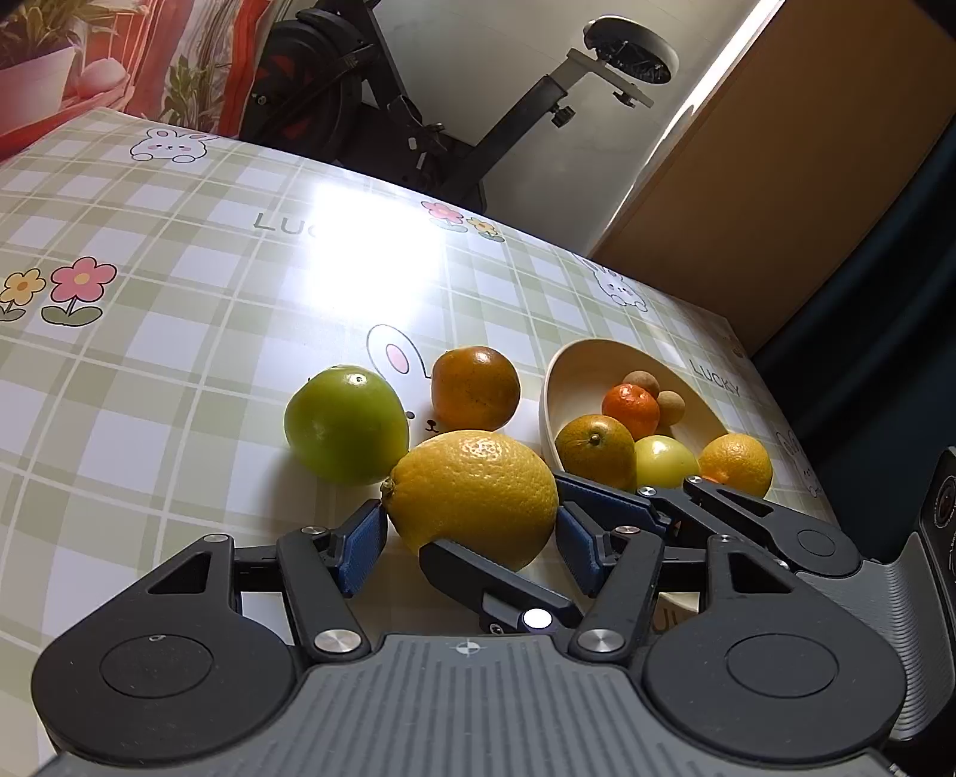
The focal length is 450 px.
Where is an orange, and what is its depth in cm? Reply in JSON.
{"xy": [475, 389], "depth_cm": 19.8}
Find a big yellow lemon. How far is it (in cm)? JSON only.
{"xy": [472, 491], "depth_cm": 13.8}
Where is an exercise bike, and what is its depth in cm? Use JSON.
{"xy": [419, 120], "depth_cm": 72.8}
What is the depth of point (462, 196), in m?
0.952
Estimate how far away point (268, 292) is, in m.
0.219
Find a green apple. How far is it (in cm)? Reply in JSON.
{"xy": [347, 425], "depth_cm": 14.9}
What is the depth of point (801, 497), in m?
0.371
